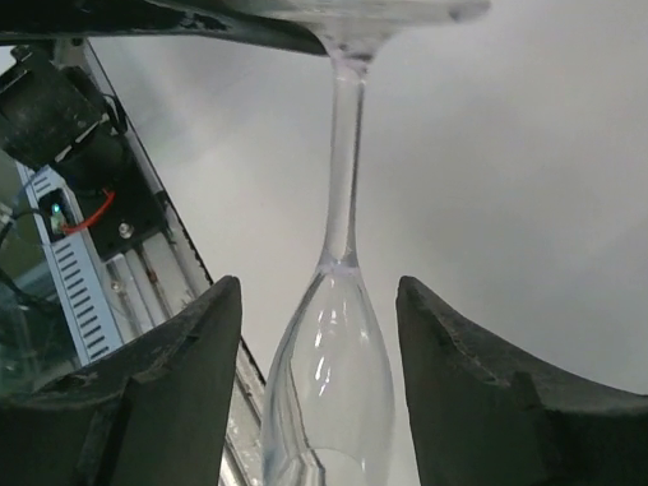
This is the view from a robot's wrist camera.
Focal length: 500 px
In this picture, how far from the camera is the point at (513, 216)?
roughly 42.1 centimetres
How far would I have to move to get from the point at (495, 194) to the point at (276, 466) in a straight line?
roughly 28.4 centimetres
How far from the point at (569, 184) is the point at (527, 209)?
roughly 4.4 centimetres
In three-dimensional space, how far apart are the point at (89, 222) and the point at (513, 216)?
roughly 39.2 centimetres
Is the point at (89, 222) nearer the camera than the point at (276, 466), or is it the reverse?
the point at (276, 466)
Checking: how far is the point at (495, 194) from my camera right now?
roughly 43.2 centimetres
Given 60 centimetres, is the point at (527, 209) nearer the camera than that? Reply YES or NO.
YES
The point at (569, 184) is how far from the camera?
roughly 42.4 centimetres
